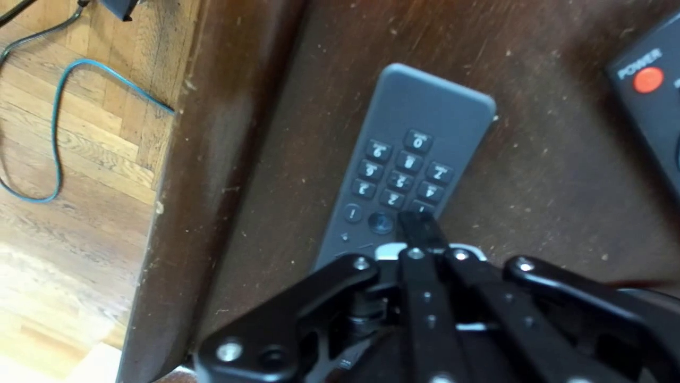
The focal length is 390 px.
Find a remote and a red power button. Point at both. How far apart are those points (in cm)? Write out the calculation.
Remote: pixel (428, 120), depth ≈ 14.9 cm
Red power button: pixel (648, 80), depth ≈ 13.4 cm
Gap in the image plane ≈ 7.3 cm
Depth gap = 14.9 − 13.4 = 1.5 cm
Distance = √(gap in the image plane² + depth gap²) = √(7.3² + 1.5²) = 7.5 cm
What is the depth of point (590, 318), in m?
0.103
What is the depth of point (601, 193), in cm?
18.0
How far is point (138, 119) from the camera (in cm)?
94.9
